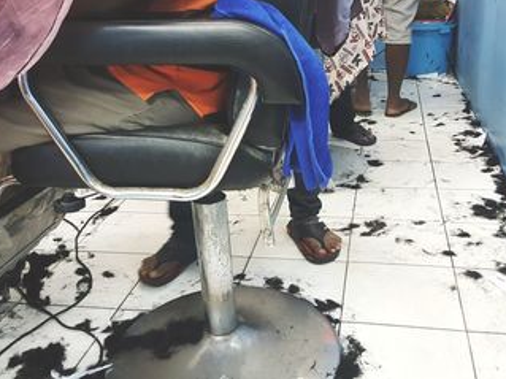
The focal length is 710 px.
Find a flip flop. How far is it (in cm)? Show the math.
Position in the image: (170, 259)
Endpoints: (140, 279), (194, 243)
Size in pixels = √((194 − 140)² + (279 − 243)²) = 65 px
Physical size ≈ 18.7 cm
Depth = focal length × physical size / size in pixels = 710 × 18.7 / 65 = 204.3 cm
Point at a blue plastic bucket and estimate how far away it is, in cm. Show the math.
Position in the image: (430, 48)
Endpoints: (417, 75), (440, 22)
Size in pixels = √((440 − 417)² + (75 − 22)²) = 58 px
Physical size ≈ 32.1 cm
Depth = focal length × physical size / size in pixels = 710 × 32.1 / 58 = 392.9 cm
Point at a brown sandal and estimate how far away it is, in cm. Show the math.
Position in the image: (314, 235)
Endpoints: (292, 221), (332, 260)
Size in pixels = √((332 − 292)² + (260 − 221)²) = 56 px
Physical size ≈ 16.6 cm
Depth = focal length × physical size / size in pixels = 710 × 16.6 / 56 = 210.5 cm
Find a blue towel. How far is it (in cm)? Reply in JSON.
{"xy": [313, 88], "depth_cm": 126.1}
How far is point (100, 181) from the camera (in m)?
1.314
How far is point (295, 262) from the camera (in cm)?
207.6
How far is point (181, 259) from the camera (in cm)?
206.0
